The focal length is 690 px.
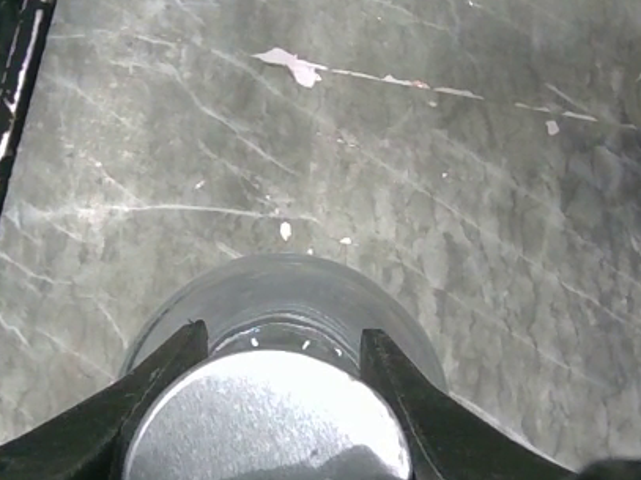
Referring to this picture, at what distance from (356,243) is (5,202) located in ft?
0.549

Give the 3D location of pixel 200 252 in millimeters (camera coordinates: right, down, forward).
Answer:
(-56, 6, 322)

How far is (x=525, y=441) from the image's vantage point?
0.314 m

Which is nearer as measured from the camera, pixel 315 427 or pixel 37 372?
pixel 315 427

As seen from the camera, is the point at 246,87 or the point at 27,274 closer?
the point at 27,274

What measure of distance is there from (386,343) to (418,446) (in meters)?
0.046

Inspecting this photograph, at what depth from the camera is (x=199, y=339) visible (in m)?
0.134

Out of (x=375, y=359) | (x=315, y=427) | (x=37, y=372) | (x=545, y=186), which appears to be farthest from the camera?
(x=545, y=186)

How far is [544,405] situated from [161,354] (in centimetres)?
24.3

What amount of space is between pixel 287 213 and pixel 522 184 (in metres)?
0.116

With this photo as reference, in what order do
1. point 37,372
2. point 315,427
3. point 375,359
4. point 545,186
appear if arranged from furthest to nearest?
point 545,186 → point 37,372 → point 375,359 → point 315,427

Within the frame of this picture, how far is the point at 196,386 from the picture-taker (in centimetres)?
8.2

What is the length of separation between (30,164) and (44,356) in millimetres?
92

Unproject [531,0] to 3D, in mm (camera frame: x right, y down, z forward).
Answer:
(108, -123, 356)

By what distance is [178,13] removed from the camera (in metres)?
0.344

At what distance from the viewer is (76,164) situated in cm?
32.6

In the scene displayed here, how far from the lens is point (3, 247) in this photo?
0.317 m

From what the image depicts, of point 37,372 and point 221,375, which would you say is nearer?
point 221,375

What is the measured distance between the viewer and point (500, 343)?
32.2 centimetres

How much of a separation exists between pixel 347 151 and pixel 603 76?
5.42 inches

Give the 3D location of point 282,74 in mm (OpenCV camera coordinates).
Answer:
(-19, -82, 341)

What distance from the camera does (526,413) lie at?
1.039 ft

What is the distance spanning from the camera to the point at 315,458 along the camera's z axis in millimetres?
80
